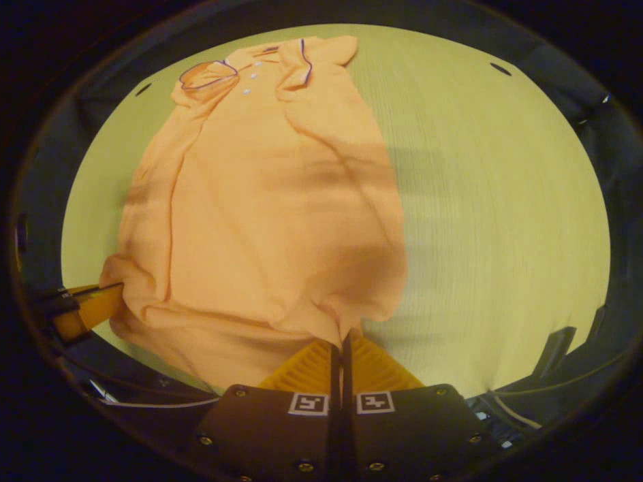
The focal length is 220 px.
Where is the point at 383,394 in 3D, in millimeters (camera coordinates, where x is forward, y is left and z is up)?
(61, -22, -65)

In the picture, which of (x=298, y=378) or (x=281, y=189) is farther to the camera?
(x=281, y=189)

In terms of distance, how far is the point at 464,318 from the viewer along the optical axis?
138 millimetres

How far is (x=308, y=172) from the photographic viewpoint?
0.529 feet

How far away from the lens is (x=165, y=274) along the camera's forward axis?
0.512 feet

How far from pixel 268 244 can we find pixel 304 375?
100 millimetres

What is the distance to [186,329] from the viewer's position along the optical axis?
150 millimetres

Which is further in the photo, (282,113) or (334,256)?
(282,113)

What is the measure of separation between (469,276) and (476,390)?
0.454 feet

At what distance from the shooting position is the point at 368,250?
147mm

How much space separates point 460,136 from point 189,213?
26.4cm

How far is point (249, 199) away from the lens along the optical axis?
160mm

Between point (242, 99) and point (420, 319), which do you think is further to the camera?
point (242, 99)

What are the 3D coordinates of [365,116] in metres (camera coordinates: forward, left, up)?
(0.170, -0.038, 0.132)

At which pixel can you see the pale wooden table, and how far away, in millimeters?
(503, 213), 146 millimeters

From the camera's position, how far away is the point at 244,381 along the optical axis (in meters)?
0.139

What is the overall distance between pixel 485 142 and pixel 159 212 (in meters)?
0.332

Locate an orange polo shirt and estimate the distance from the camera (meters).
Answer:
[270, 198], 0.160 meters

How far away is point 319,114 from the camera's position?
0.565ft
